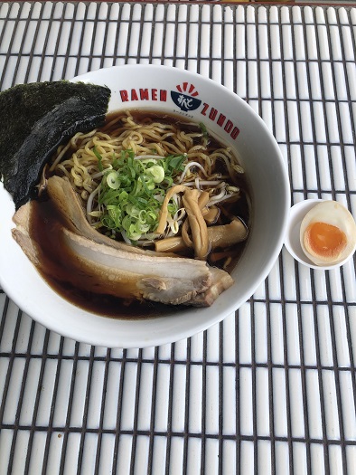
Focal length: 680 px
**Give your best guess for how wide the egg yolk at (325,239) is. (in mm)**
34

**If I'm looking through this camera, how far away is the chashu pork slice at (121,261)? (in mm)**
511

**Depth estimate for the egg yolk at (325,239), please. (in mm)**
559

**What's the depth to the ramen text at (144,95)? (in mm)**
546

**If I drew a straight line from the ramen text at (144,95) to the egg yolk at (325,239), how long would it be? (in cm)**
18.8

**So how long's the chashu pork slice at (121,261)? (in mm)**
161

